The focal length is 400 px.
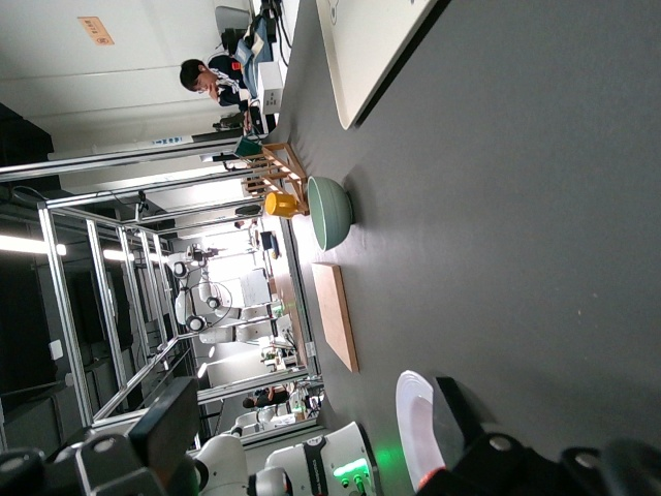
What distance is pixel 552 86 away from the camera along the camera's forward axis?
21.9 centimetres

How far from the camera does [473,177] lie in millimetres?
310

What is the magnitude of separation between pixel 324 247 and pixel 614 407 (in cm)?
49.4

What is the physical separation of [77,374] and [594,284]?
7.898 feet

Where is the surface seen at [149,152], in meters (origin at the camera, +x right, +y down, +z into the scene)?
(-0.701, -0.368, 1.507)

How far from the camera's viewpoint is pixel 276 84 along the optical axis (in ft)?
4.07

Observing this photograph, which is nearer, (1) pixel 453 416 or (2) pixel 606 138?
(1) pixel 453 416

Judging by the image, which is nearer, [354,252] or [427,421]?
[427,421]

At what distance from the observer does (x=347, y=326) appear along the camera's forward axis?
867 mm

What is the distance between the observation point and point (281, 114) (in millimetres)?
1288

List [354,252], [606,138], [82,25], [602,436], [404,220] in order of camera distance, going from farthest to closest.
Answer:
[82,25], [354,252], [404,220], [602,436], [606,138]

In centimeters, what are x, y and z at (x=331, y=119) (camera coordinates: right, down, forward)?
(-0.5, -22.7, 69.7)

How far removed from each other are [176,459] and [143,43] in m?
4.43

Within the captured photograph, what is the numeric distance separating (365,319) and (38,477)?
65.2 cm

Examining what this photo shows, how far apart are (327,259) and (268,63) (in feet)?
2.27

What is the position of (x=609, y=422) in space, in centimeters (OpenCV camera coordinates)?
(15.6, 9.7, 22.3)

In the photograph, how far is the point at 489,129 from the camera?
281mm

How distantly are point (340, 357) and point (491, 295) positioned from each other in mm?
711

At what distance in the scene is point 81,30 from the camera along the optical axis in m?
3.39

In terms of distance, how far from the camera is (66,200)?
201.8 centimetres

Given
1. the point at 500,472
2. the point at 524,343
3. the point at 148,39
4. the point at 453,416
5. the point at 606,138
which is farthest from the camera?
the point at 148,39

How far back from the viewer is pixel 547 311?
10.10 inches

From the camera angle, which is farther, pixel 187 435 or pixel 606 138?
pixel 606 138
